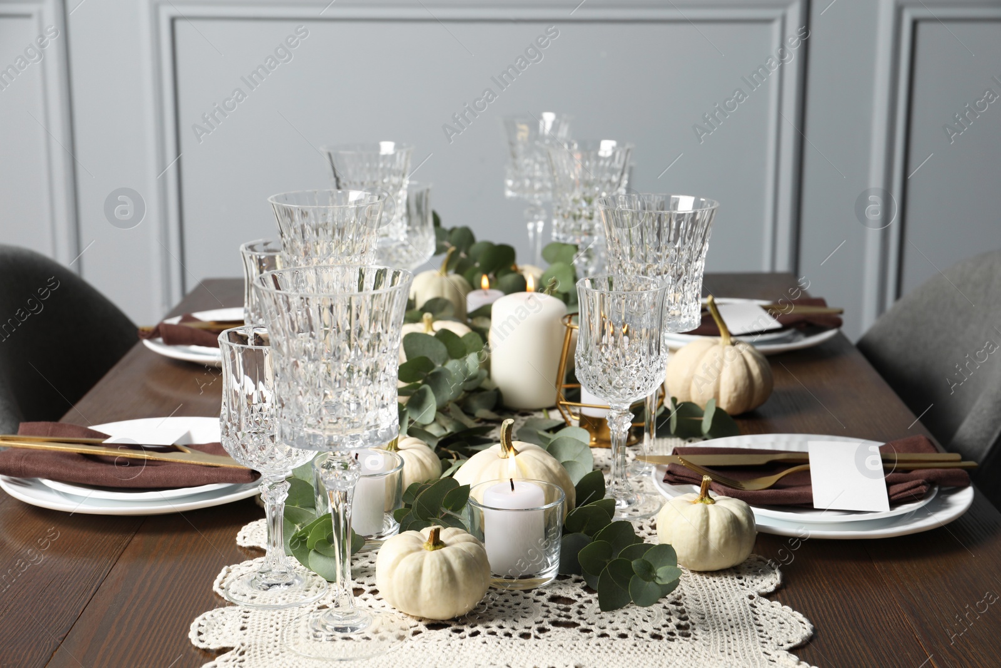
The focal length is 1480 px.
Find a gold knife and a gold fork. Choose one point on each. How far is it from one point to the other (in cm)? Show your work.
Gold knife: at (793, 459), depth ≈ 109.3 cm
Gold fork: at (802, 467), depth ≈ 107.2 cm
Offset in the image plane ≈ 0.5 cm
Depth offset = 109.3 − 107.2 = 2.1 cm
Total distance = √(offset in the image plane² + depth offset²) = √(0.5² + 2.1²) = 2.2 cm
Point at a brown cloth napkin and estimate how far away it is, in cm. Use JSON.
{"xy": [802, 481], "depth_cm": 106.9}
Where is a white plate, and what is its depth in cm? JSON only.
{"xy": [794, 512], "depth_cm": 103.4}
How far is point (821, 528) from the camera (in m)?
1.01
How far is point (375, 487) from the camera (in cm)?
102.0
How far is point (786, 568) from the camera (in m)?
0.99
